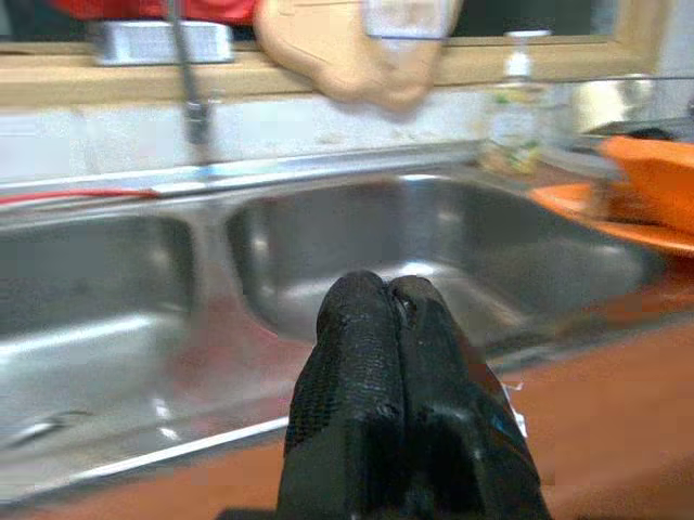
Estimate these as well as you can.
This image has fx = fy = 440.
estimated depth of the spot at column 508, row 280 (centimetres) = 54
depth to the spot at column 492, row 351 (centimetres) = 22
camera-to-spot at column 119, row 449 distance (centimetres) = 17
